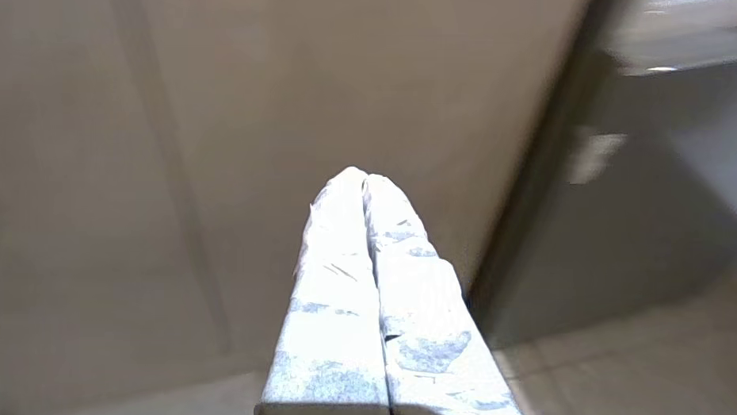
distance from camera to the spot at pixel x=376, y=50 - 63.4 centimetres
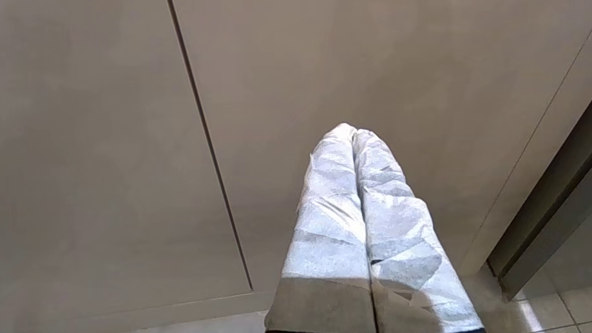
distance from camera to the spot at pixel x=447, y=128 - 57.7 centimetres
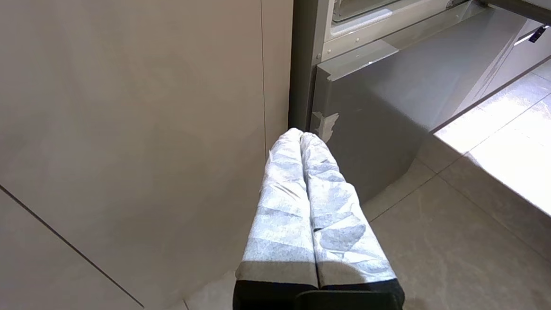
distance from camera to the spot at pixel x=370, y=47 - 69.4 centimetres
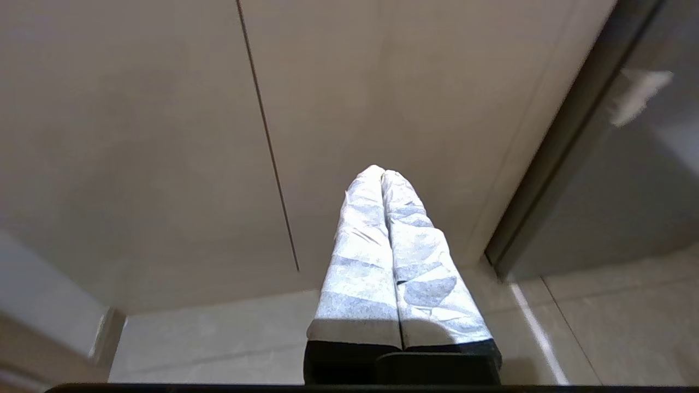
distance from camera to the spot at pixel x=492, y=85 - 59.7 centimetres
